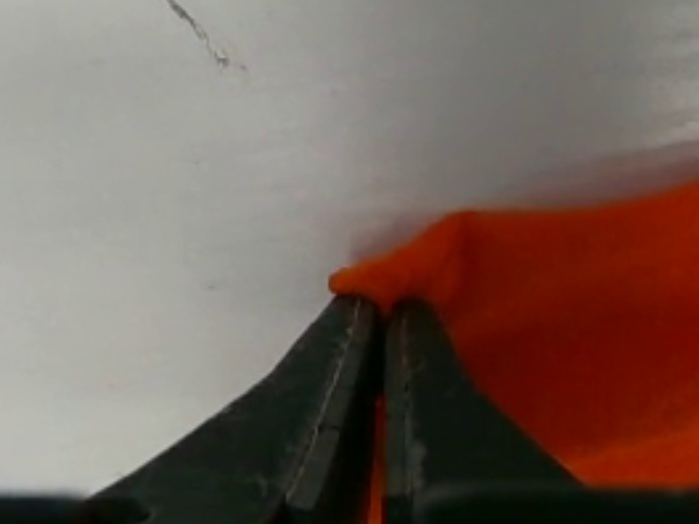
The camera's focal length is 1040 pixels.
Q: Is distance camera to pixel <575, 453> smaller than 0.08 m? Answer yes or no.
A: No.
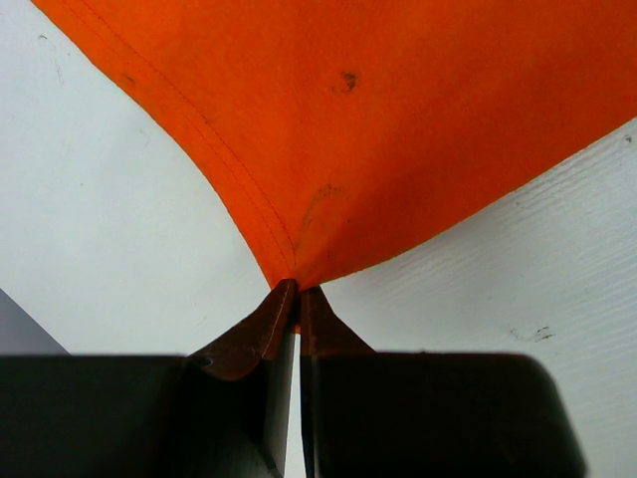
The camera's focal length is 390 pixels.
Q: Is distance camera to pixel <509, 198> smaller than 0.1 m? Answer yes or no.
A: No.
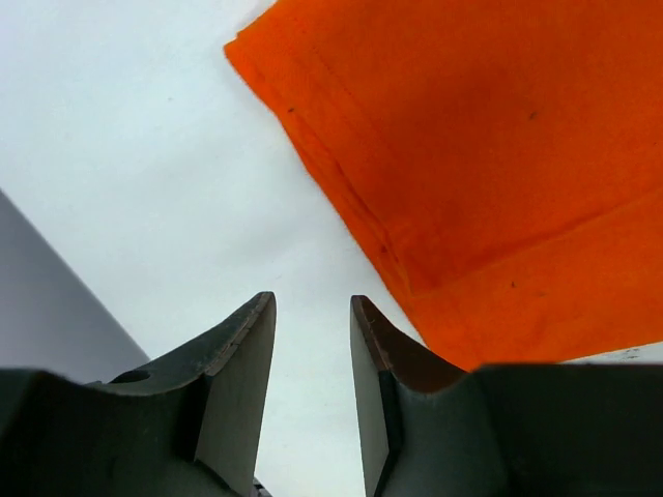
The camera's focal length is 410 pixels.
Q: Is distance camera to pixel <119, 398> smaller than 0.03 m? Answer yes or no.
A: No.
